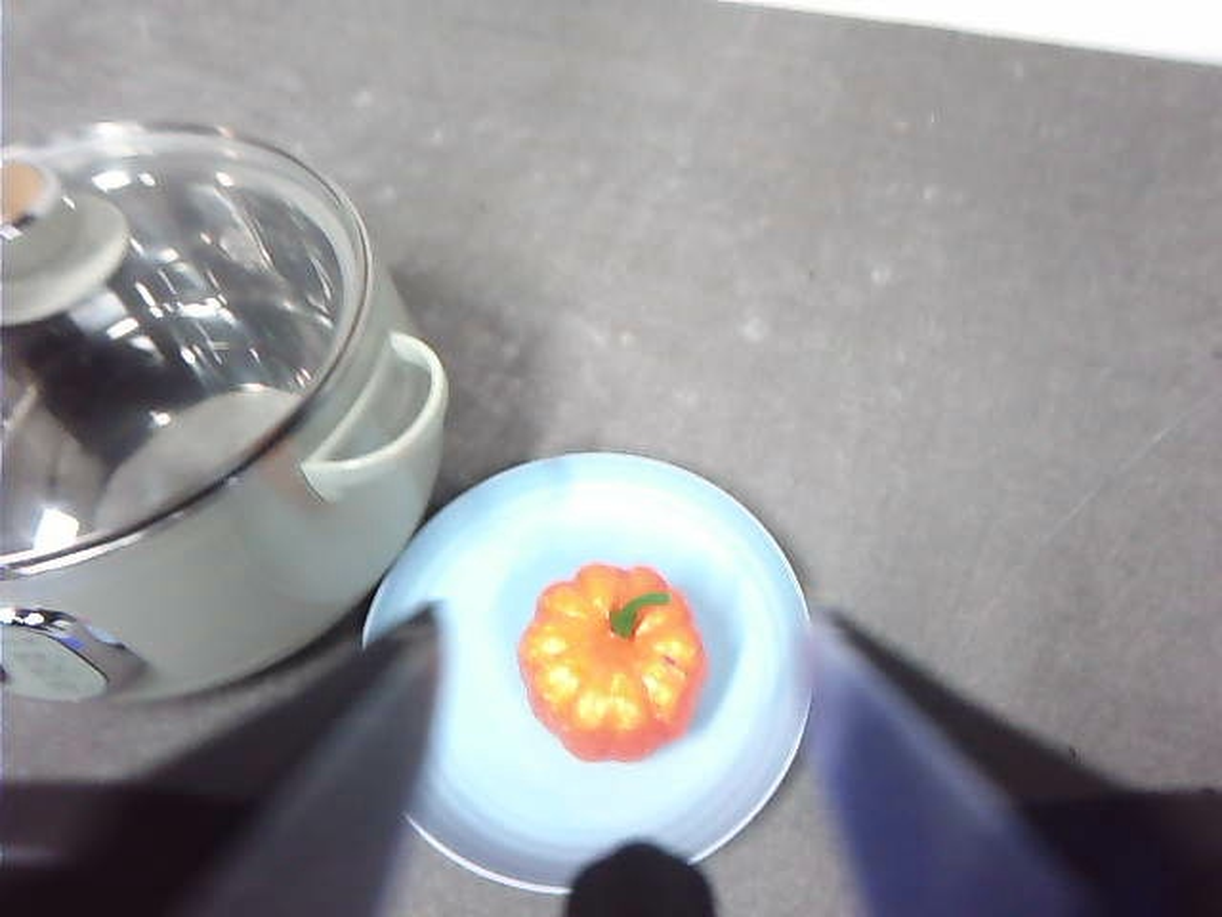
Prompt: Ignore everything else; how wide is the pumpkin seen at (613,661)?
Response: approximately 7.3 centimetres

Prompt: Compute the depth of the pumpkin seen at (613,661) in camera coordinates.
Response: approximately 33.9 centimetres

